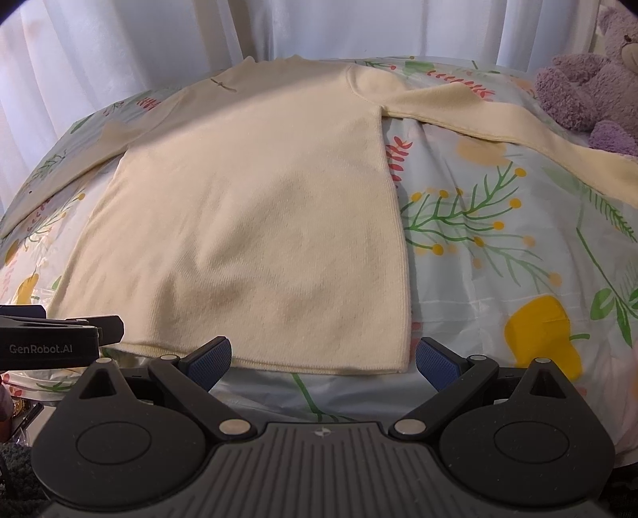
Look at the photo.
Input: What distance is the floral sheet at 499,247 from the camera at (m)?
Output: Roughly 0.224 m
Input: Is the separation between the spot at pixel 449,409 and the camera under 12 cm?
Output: Yes
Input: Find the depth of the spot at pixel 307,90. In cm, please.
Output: Roughly 39.4 cm
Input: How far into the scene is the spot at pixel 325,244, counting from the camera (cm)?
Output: Roughly 24.3 cm
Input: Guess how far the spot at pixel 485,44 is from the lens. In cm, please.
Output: Roughly 42.9 cm
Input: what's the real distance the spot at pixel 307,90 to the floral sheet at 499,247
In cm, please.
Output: Roughly 35.2 cm
